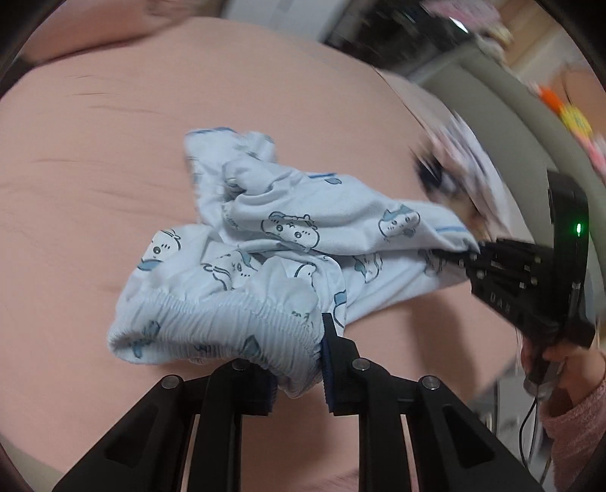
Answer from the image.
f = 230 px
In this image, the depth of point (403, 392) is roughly 6.4 cm.
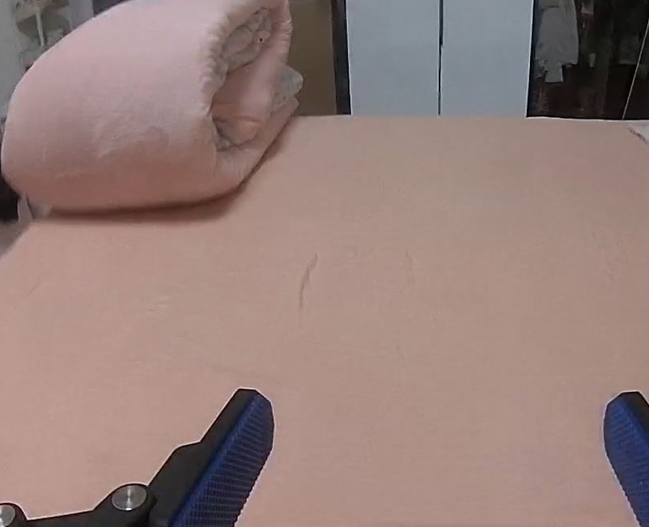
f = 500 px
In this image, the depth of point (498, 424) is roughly 44.8 cm.
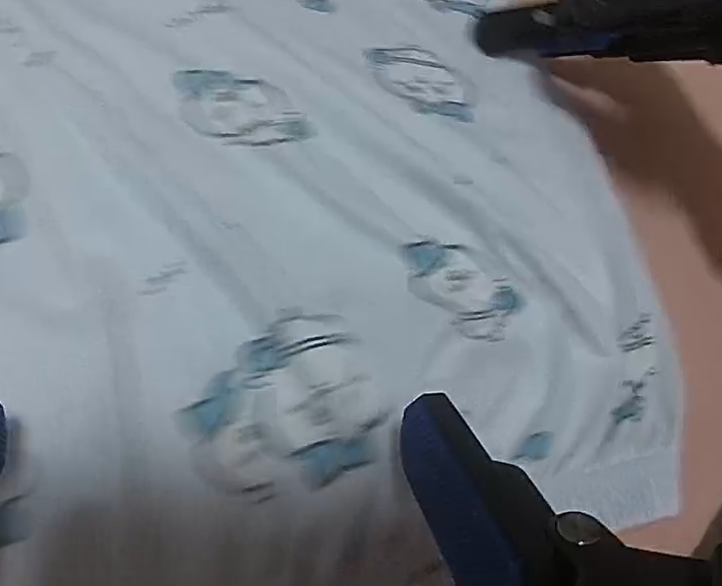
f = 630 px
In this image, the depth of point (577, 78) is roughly 27.7 cm.
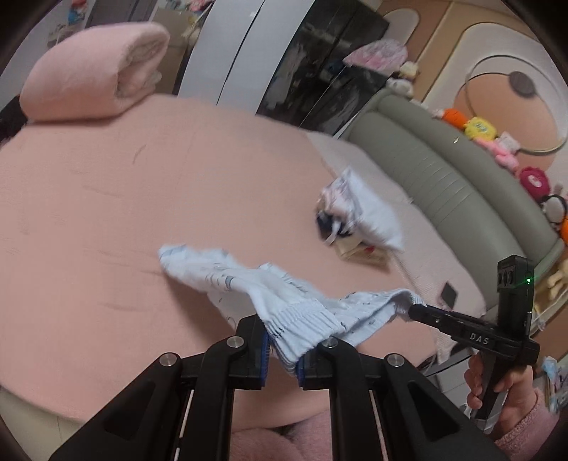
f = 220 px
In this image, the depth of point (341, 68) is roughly 127.4 cm.
